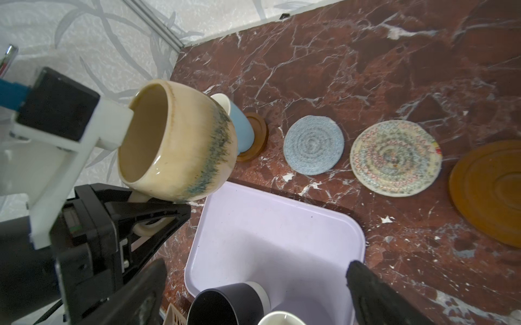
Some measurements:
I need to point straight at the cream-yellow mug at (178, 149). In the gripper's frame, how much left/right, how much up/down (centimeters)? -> Left by 5.3 centimeters and up by 3.6 centimeters.
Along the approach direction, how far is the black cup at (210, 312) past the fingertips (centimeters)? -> ~9.1 centimeters.
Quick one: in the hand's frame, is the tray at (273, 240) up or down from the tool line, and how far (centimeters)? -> Down by 17.1 centimeters.
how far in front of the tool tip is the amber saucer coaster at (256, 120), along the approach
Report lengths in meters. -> ~0.343 meters.
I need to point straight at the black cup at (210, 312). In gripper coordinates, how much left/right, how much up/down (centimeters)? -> Left by 6.1 centimeters and down by 22.2 centimeters.
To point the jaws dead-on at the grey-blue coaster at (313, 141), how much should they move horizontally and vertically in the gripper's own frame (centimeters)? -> Right by 11.2 centimeters and down by 2.8 centimeters.
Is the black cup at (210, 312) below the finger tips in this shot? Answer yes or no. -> Yes.
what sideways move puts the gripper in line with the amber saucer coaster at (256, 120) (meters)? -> Right by 0.011 meters.
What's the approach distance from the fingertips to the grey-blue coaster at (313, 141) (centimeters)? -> ~24.8 centimeters.
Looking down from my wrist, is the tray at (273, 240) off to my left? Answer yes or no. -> No.
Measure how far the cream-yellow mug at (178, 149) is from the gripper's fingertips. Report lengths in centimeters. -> ~8.9 centimeters.
